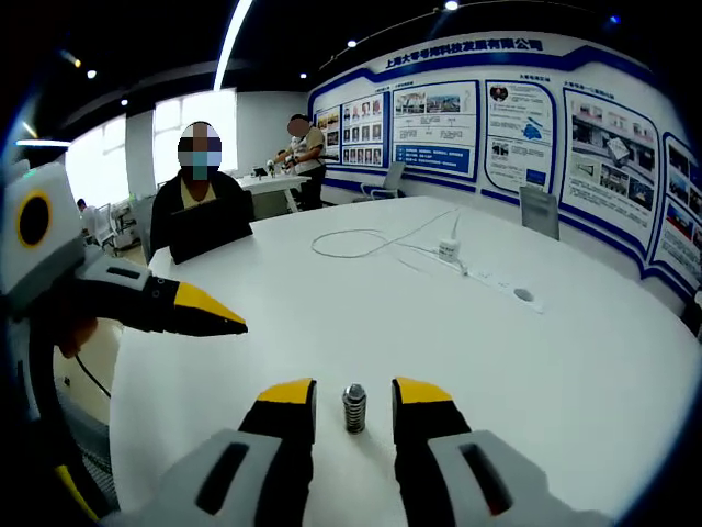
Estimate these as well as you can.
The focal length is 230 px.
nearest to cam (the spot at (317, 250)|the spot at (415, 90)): spot at (317, 250)
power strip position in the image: (493, 283)
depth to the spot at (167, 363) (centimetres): 18.8
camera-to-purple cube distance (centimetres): not in this picture
